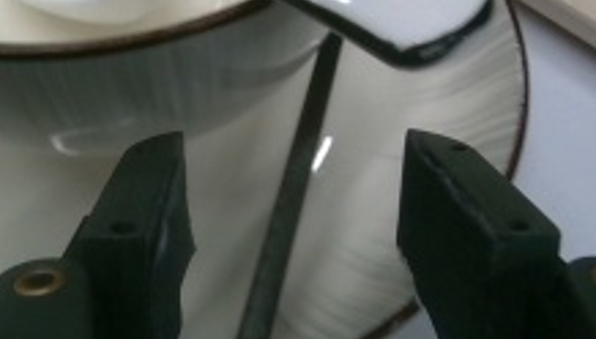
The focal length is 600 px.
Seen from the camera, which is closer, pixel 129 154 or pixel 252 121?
pixel 129 154

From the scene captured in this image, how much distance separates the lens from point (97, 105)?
0.092m

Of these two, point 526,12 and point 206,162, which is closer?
point 206,162

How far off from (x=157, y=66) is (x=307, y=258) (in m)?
0.066

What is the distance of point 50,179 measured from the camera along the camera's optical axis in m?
0.143

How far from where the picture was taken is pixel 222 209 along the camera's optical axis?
145 mm

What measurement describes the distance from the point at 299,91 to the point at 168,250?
94mm

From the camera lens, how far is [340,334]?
0.370ft

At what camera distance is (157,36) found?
83 mm

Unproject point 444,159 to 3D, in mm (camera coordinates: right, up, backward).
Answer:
(21, 1, -89)

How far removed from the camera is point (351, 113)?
6.37 inches

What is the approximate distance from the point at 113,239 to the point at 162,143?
2.9 centimetres

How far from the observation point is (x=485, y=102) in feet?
0.475

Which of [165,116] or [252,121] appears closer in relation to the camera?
[165,116]

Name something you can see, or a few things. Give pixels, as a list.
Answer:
- thin black chopstick (280, 222)

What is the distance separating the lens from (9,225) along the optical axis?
0.446 ft

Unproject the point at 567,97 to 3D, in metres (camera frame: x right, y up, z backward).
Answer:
(0.078, 0.021, -0.181)

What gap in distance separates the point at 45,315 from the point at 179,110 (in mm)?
46
